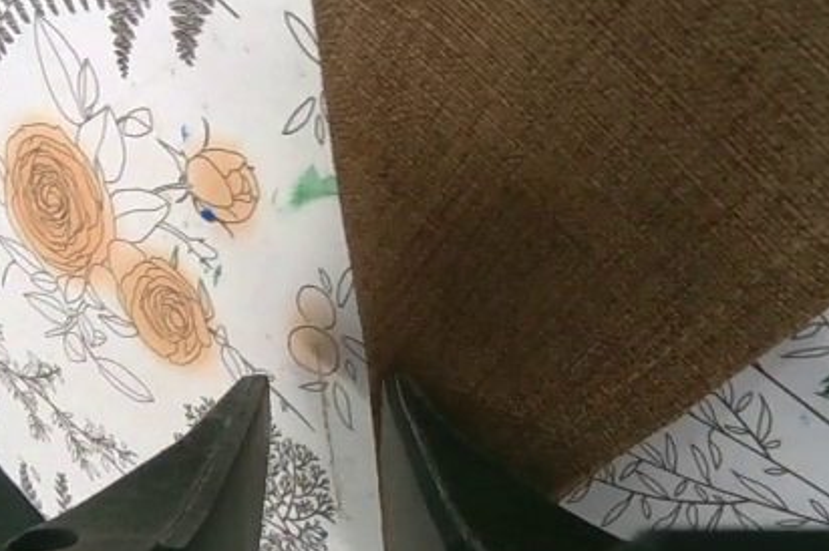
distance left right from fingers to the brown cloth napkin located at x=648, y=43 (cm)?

Right 4.4 centimeters.

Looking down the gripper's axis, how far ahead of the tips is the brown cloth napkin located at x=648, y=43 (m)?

0.012 meters.

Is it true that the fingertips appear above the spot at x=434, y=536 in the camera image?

Yes.

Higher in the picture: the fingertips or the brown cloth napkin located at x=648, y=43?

The brown cloth napkin located at x=648, y=43.

